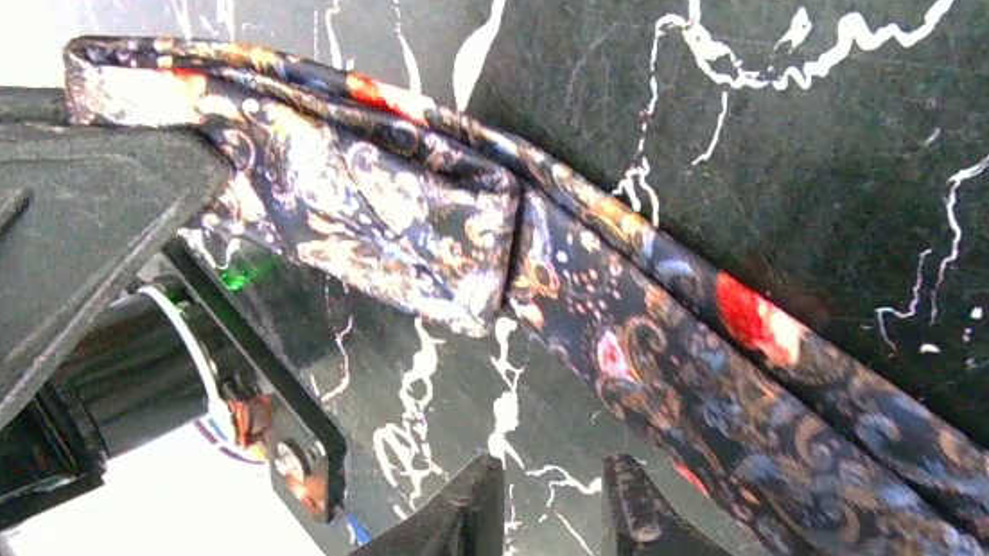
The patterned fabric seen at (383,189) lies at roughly 5.8 inches from the camera.
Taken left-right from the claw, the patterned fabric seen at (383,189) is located 1.2 inches to the left.
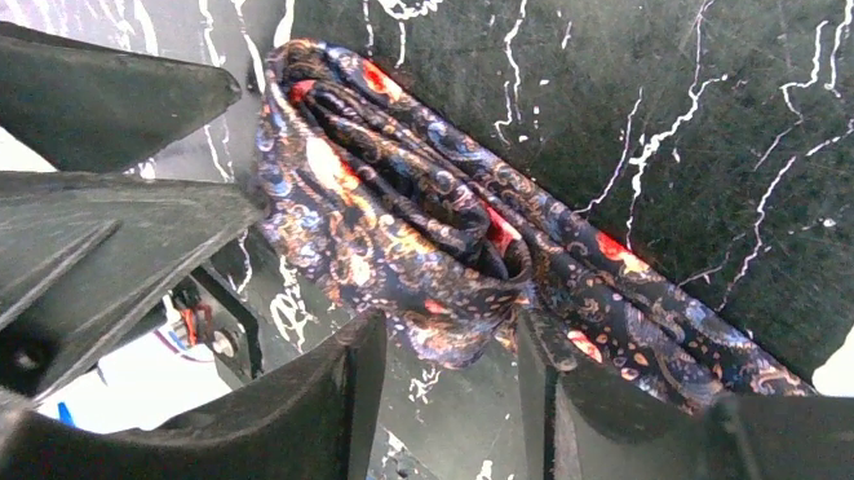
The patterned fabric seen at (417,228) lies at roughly 5.7 inches from the camera.
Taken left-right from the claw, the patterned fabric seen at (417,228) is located 0.3 inches to the left.
